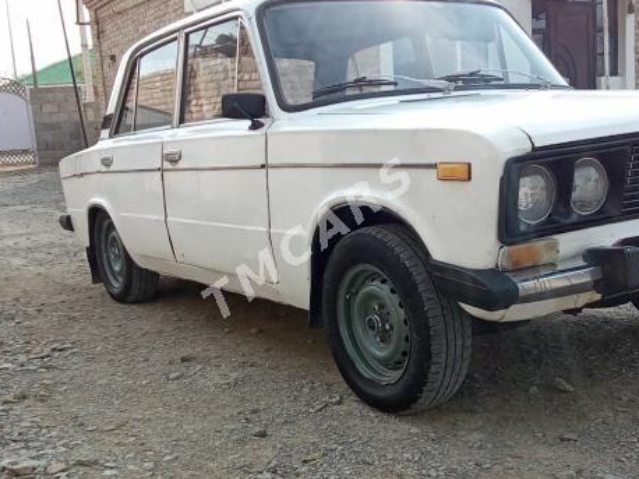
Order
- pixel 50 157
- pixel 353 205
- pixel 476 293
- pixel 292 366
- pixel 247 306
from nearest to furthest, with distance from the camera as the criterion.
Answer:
pixel 476 293 < pixel 353 205 < pixel 292 366 < pixel 247 306 < pixel 50 157

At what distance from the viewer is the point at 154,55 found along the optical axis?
16.6ft

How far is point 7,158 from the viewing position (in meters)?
21.5

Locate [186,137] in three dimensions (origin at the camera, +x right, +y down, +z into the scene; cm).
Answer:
(-70, -53, 439)

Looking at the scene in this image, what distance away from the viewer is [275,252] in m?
3.76

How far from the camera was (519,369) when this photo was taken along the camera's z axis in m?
3.77

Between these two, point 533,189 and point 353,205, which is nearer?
point 533,189

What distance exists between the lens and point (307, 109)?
3.69m

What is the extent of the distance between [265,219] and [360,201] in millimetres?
707

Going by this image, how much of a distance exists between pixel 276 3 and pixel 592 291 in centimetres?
208

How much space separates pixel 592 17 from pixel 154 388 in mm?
11071

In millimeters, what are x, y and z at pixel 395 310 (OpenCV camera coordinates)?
(295, 276, 3199)

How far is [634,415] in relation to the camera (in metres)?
3.23

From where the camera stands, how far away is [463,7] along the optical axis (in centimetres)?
429

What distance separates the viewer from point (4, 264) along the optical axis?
294 inches

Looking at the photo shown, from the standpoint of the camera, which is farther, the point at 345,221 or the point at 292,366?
the point at 292,366

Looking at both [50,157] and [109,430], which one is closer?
[109,430]

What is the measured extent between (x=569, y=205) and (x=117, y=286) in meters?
3.67

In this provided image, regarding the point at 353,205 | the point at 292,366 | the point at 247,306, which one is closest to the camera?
the point at 353,205

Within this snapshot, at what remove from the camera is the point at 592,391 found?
3.49 metres

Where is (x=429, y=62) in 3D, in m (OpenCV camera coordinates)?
(0.52, -0.83, 3.94)

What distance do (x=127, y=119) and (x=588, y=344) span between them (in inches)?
123

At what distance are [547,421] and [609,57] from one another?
34.9ft
